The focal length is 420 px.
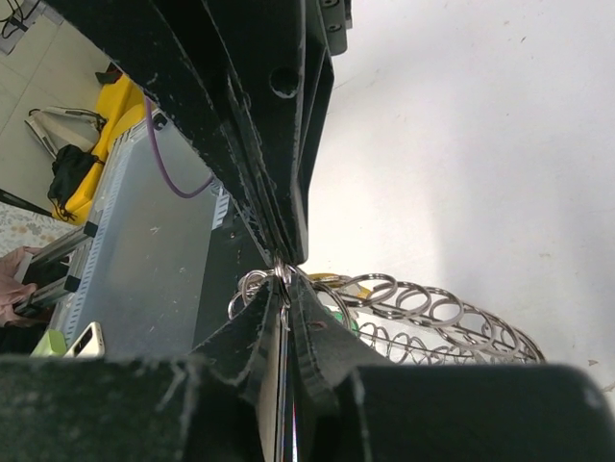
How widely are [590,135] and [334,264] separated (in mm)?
236

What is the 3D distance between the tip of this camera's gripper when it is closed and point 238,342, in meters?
0.064

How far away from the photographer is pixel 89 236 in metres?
0.833

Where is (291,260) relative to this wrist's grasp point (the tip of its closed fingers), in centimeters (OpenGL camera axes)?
(0.2, 0.8, -0.6)

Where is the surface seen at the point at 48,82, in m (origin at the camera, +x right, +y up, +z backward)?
(-1.694, 0.970, -2.620)

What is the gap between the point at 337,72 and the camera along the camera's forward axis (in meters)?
0.567

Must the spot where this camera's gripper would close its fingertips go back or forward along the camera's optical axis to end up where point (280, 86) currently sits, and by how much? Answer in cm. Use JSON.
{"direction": "back", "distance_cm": 4.2}

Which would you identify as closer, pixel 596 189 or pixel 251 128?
pixel 251 128

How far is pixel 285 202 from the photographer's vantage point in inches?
5.36

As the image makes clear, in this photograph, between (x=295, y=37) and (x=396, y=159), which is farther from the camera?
(x=396, y=159)

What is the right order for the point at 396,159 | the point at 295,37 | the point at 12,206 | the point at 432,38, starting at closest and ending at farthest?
1. the point at 295,37
2. the point at 396,159
3. the point at 432,38
4. the point at 12,206

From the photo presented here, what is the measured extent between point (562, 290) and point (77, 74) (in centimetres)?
323.2

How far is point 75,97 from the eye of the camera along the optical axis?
8.944 feet

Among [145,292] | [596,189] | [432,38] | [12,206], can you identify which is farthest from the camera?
[12,206]

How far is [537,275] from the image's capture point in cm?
30.2

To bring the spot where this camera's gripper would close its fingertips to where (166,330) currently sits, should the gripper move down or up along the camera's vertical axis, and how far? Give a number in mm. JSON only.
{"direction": "down", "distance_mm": 113}

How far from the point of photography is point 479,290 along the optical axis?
32.1 centimetres

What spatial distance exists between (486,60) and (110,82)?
3.004m

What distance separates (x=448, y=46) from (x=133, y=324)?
54.9cm

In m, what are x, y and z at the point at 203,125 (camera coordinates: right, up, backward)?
(-0.029, 0.029, -0.114)

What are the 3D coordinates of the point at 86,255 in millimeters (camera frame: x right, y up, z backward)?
(-443, -49, -809)

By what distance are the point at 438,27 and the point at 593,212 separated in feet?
0.966

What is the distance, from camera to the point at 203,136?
0.118 meters

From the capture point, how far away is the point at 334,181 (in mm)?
473

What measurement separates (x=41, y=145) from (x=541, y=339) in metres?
2.953

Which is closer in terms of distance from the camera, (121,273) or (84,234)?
(121,273)

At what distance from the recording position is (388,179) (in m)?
0.426
